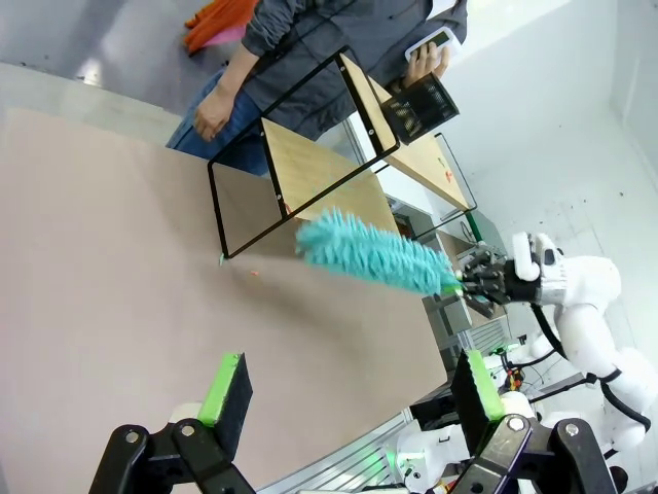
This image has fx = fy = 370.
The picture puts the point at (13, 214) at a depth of 359 millimeters.
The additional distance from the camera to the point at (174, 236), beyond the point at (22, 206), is 198 millimeters.
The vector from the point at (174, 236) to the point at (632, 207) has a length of 3652 millimeters.
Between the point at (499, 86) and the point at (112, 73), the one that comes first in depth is the point at (112, 73).
